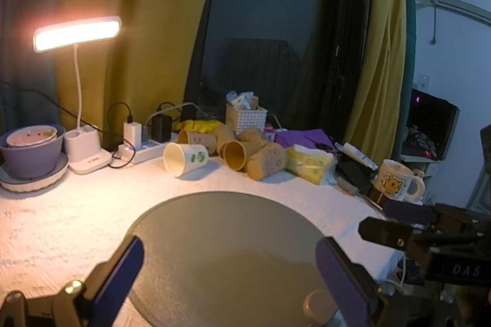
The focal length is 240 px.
### On which side should I place a label so it stays clear of the power strip, right or left?
Right.

### Left or right: which direction should I push the power strip to close its gap with the photo's centre line?
Right.

